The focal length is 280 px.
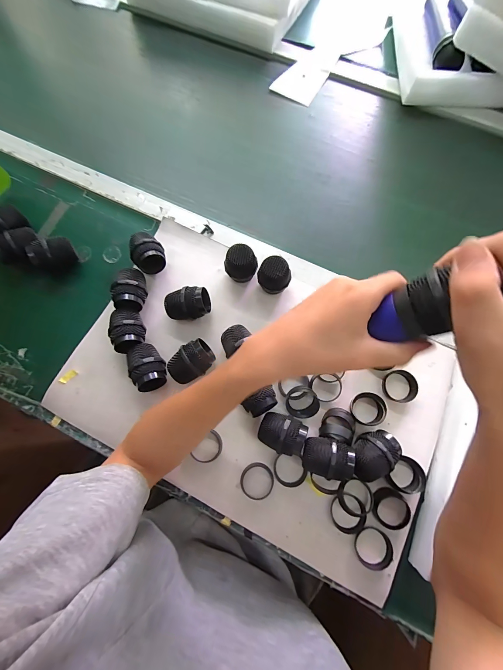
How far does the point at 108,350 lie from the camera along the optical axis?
0.415 m

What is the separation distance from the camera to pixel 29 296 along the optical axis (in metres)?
0.444

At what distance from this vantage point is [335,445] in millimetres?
343

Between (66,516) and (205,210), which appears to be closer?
(66,516)

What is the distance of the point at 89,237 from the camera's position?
1.519 ft

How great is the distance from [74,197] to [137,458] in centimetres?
45.0

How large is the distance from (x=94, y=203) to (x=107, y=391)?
1.065ft

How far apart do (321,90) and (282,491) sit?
72.7 cm

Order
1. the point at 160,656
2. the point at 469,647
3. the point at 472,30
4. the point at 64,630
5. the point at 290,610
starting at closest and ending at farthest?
the point at 64,630, the point at 469,647, the point at 160,656, the point at 290,610, the point at 472,30

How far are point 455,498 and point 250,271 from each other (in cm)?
34.7

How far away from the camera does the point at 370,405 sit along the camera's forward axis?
403 mm

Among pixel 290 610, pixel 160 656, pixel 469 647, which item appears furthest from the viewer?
pixel 290 610

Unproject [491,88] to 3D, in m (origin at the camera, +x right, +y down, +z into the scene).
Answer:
(0.418, -0.429, 0.488)

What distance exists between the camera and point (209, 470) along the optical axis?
38.3 centimetres

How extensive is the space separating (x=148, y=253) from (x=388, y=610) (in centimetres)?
55.7

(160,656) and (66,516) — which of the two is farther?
(160,656)

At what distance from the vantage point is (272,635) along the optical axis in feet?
1.129

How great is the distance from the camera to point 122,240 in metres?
0.469

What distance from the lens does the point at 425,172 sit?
1.760 ft

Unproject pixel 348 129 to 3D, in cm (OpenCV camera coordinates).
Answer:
(18.8, -39.6, 54.2)

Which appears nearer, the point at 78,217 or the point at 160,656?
the point at 160,656

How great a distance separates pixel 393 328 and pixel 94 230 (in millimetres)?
474

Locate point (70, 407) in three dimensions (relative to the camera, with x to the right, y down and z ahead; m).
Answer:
(-0.259, 0.103, 0.404)
